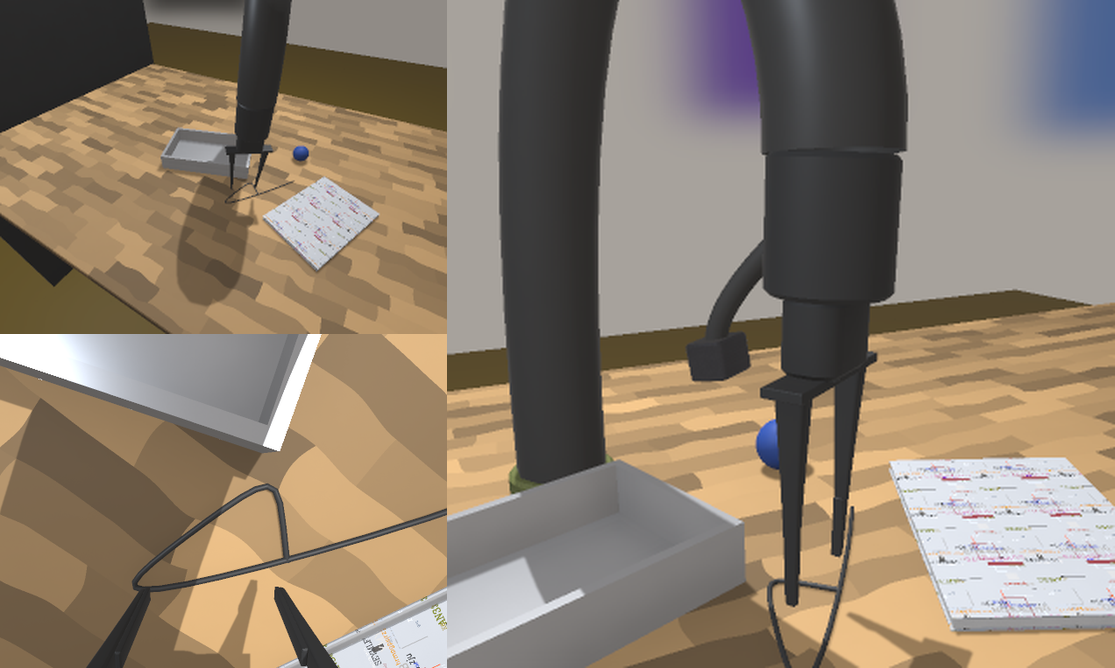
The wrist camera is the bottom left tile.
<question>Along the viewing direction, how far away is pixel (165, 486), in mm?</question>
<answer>Maybe 150 millimetres.</answer>
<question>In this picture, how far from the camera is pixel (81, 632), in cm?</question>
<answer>I'd estimate 16.4 centimetres.</answer>
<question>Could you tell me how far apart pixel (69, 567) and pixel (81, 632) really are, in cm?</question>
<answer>approx 4.3 centimetres</answer>
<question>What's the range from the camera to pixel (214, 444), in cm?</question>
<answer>Close to 14.6 centimetres.</answer>
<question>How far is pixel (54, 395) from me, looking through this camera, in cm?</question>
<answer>The depth is 14.1 centimetres.</answer>
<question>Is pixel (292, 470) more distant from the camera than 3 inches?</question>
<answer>Yes</answer>
